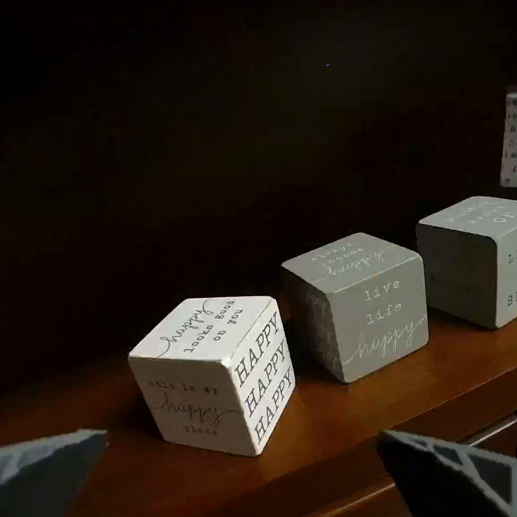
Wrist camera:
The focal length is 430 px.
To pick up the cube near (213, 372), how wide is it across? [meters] 0.111 m.
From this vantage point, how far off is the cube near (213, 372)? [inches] 9.9 in.
